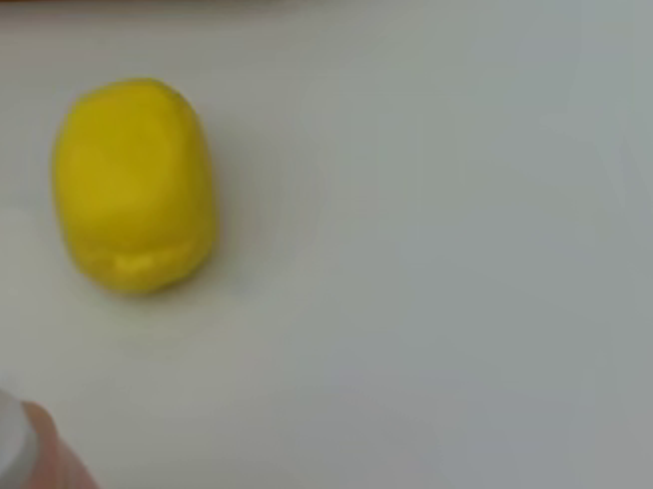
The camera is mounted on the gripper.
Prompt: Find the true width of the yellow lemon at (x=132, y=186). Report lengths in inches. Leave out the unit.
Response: 2.1

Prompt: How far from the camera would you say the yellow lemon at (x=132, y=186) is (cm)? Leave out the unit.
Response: 41.0

